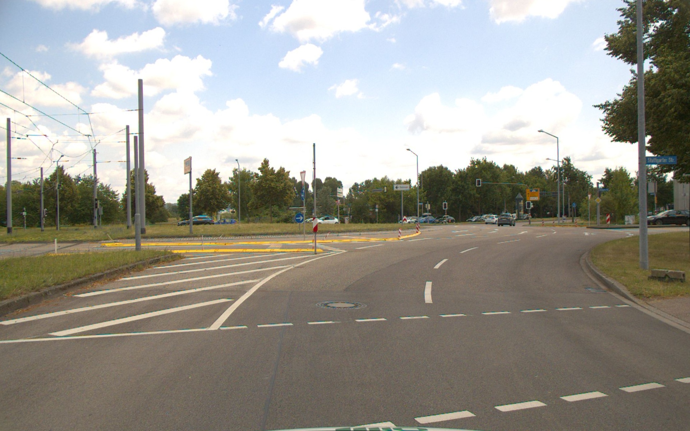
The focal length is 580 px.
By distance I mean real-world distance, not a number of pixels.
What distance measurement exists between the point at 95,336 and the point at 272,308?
2746 mm

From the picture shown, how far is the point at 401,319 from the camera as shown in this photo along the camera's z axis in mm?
8280

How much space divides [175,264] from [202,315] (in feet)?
27.1

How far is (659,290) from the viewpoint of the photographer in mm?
10834

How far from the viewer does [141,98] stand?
110ft

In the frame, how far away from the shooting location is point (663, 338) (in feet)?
24.1

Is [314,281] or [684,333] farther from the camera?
[314,281]

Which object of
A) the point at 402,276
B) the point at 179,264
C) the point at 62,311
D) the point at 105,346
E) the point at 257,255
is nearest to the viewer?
the point at 105,346

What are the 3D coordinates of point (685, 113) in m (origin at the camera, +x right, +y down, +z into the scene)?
(9.66, -2.72, 16.73)

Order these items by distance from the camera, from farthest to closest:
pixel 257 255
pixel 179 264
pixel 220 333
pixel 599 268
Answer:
pixel 257 255
pixel 179 264
pixel 599 268
pixel 220 333

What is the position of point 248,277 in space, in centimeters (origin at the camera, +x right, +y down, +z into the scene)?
(-233, 143, 1329)

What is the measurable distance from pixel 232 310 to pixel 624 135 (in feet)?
54.6

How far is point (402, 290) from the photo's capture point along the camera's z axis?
37.6ft

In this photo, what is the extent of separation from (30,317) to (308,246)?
51.9 feet

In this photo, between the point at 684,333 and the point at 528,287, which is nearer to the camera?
the point at 684,333

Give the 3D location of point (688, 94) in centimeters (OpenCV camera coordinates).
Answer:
(915, -304, 1571)

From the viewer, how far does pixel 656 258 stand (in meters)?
17.6

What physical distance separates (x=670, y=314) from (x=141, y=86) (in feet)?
102

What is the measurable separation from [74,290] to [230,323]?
4.56m

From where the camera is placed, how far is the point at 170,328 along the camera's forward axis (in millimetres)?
7556

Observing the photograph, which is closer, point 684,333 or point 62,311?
point 684,333

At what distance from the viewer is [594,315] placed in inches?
354

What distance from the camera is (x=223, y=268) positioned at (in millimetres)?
15360
